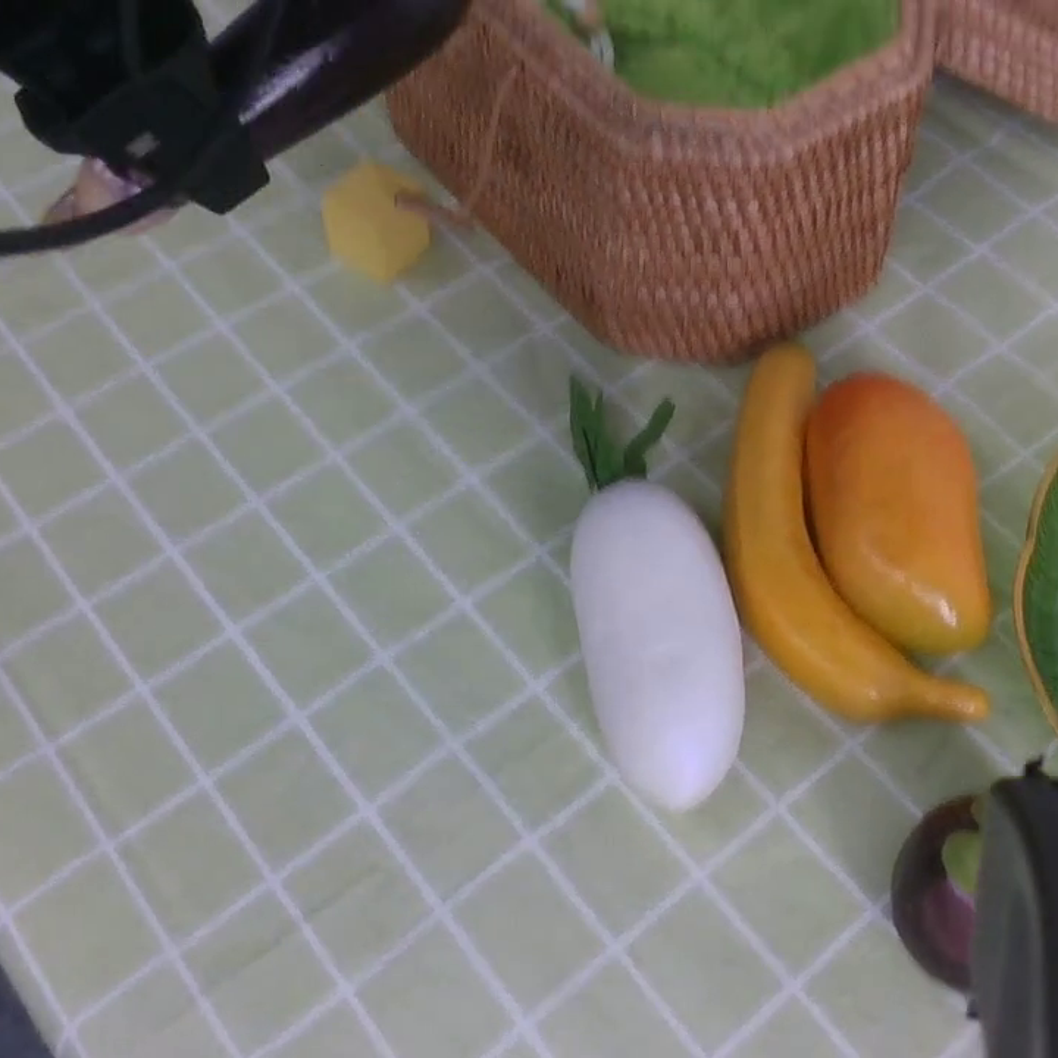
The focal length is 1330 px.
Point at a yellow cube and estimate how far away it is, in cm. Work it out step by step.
Pixel: (371, 222)
Edges: (340, 180), (414, 263)
Span in the image = √((414 - 340)² + (263 - 180)²) = 111 px
Physical span ≈ 5.1 cm
Distance = focal length × physical span / span in the image = 1330 × 5.1 / 111 = 61.1 cm
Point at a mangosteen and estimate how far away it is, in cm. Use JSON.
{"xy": [929, 895], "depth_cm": 43.2}
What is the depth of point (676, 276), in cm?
55.7
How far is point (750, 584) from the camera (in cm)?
51.5
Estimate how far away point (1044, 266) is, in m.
0.661
